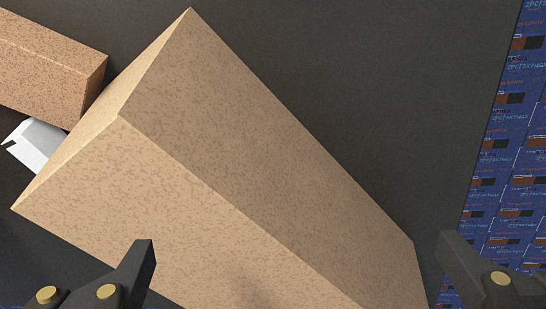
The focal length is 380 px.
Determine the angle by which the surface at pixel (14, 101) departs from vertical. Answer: 90°
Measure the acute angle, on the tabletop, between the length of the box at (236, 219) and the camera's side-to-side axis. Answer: 50°
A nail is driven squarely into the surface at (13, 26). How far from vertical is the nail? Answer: 90°
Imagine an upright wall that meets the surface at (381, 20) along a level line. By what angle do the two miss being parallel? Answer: 90°
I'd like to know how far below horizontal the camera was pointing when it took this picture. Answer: 49°
